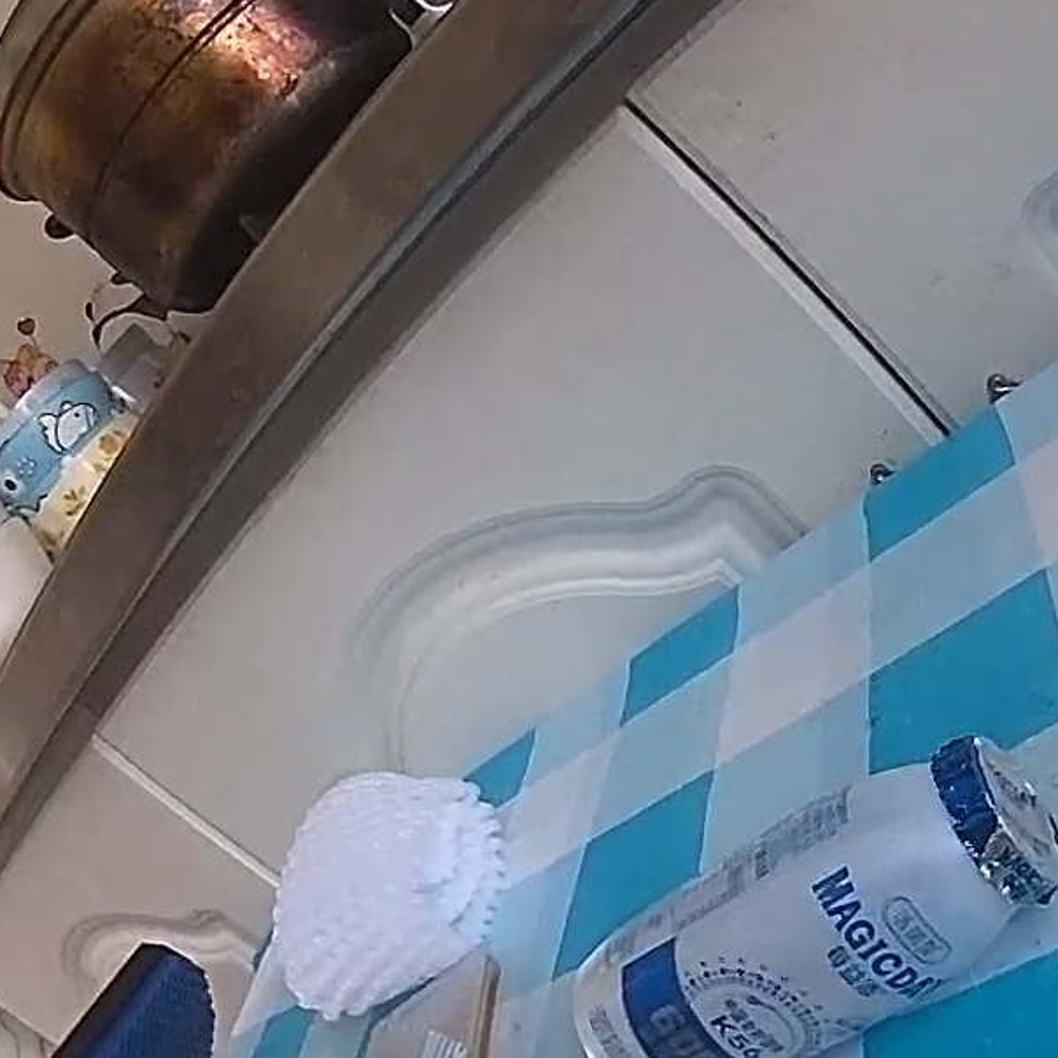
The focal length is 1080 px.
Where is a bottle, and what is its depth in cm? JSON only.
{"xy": [808, 946], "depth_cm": 17.9}
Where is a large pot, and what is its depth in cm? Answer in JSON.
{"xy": [195, 70], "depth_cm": 46.3}
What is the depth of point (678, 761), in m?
0.338
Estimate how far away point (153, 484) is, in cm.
38.7
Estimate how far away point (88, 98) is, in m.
0.462
